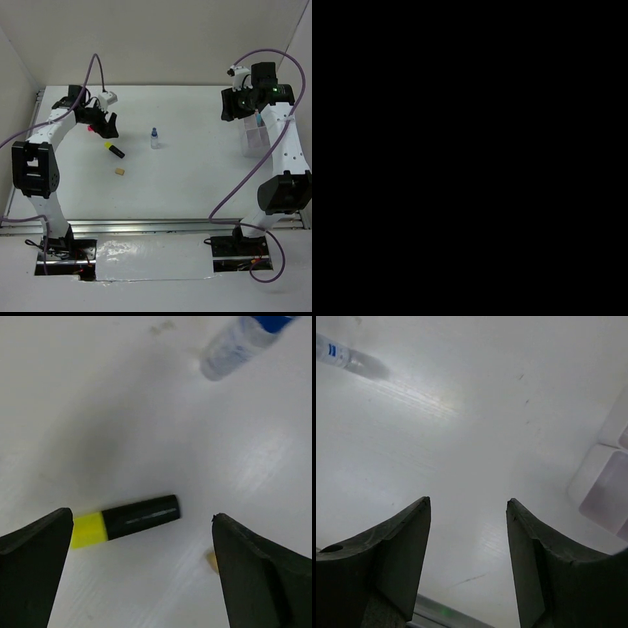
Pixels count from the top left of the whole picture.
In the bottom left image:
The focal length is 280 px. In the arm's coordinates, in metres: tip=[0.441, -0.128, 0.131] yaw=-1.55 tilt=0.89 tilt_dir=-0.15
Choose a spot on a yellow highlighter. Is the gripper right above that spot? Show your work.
Yellow highlighter: at (124, 521)
Spot straight below the gripper: (123, 503)
Offset right in the picture ≈ 0.001 m
Offset up in the picture ≈ -0.015 m
Picture right, in the arm's axes = (cos(yaw), sin(yaw)) = (cos(-1.55), sin(-1.55)) = (0.021, -1.000)
Picture up, in the arm's axes = (-sin(yaw), cos(yaw)) = (1.000, 0.021)
Move = offset right × picture right + offset up × picture up = 0.001 × (0.021, -1.000) + (-0.015) × (1.000, 0.021) = (-0.015, -0.001) m
Goal = tip + move = (0.441, -0.128) + (-0.015, -0.001) = (0.426, -0.129) m
Distance to move = √((-0.015)² + (-0.001)²) = 0.015 m
Lined up (within 0.02 m)? 0.015 < 0.02, so yes
